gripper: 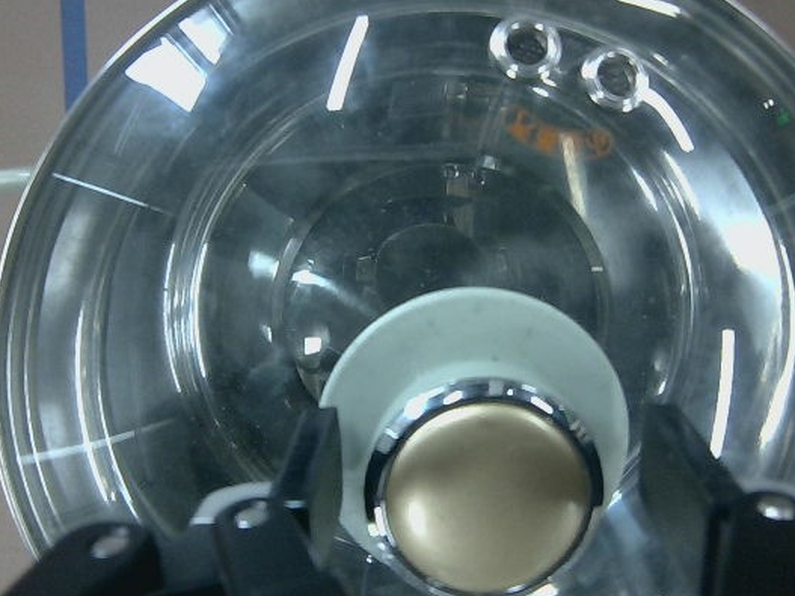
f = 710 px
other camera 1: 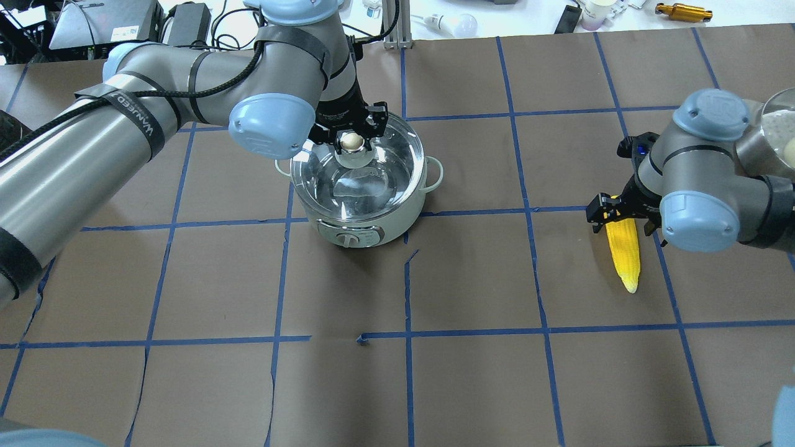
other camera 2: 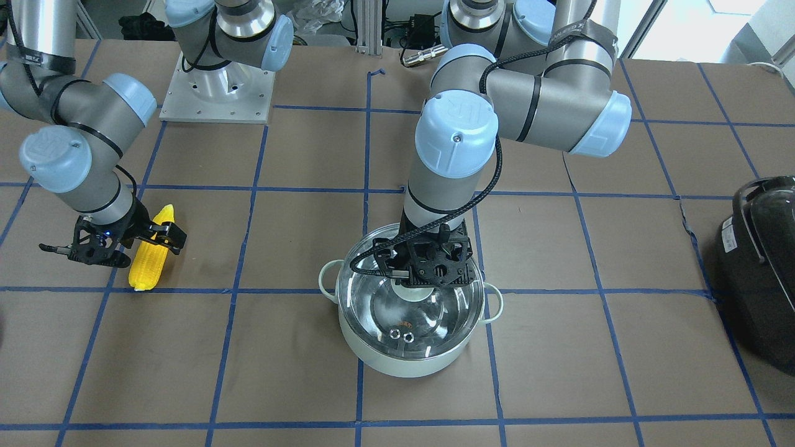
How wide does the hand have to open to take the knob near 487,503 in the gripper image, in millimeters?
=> Best guess: 37mm.
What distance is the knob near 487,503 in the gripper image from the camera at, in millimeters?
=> Roughly 129mm from the viewpoint.
